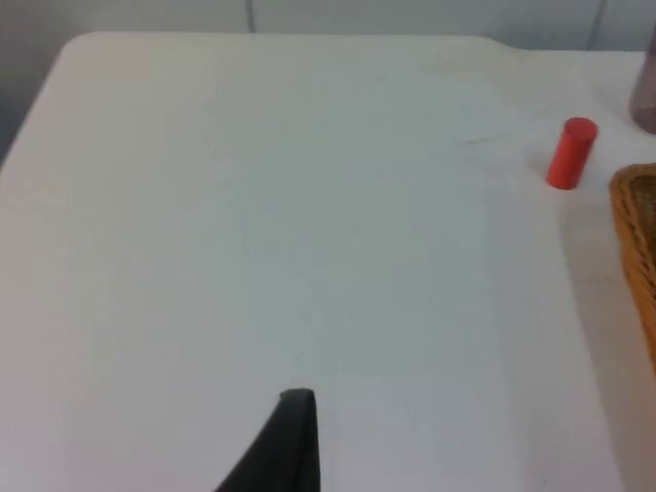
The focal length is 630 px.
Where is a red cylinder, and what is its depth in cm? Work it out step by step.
Position in the image: (571, 153)
Edge pixels: (559, 188), (584, 118)
Size in pixels = √((584 - 559)² + (188 - 118)²) = 74 px
Physical size ≈ 6.6 cm
Depth = focal length · physical size / size in pixels = 630 · 6.6 / 74 = 56.2 cm
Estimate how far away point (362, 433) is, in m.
0.42
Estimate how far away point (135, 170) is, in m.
0.61
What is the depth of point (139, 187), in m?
0.59
